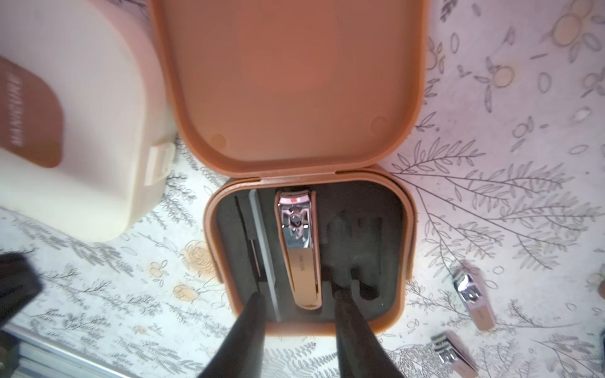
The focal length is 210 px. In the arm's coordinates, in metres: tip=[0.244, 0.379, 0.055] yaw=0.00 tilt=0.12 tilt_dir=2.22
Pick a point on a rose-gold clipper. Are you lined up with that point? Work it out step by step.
Rose-gold clipper: at (299, 248)
Going straight down, the gripper lands at: (303, 268)
Error right in the picture ≈ -0.003 m
Error up in the picture ≈ 0.013 m
Picture right, in the arm's axes = (cos(yaw), sin(yaw)) = (cos(0.00), sin(0.00)) = (1.000, 0.000)
Picture up, in the arm's axes = (-sin(yaw), cos(yaw)) = (0.000, 1.000)
Move = error right · picture right + error up · picture up = -0.003 · (1.000, 0.000) + 0.013 · (0.000, 1.000) = (-0.003, 0.013) m
New position = tip + move = (0.244, 0.379) + (-0.003, 0.013) = (0.241, 0.392) m
Distance to move = √((-0.003)² + 0.013²) = 0.013 m
Lined up (within 0.02 m)? 0.013 < 0.02, so yes
